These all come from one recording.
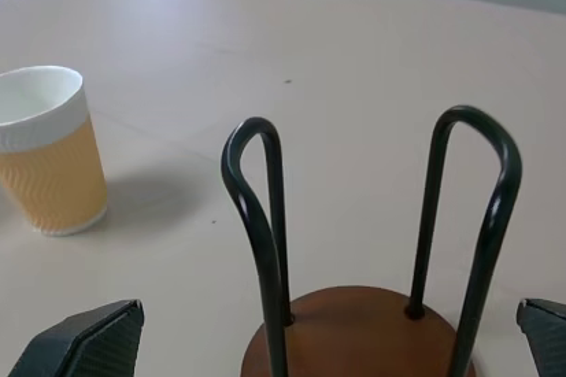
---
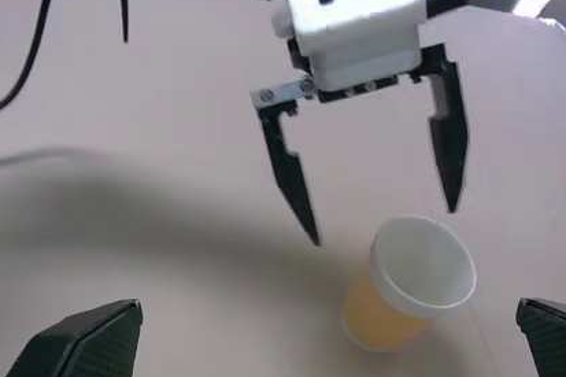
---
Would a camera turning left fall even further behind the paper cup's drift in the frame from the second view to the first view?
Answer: no
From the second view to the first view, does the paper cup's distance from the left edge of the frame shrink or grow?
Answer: shrink
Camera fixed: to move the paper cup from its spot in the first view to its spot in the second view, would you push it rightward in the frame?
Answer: yes
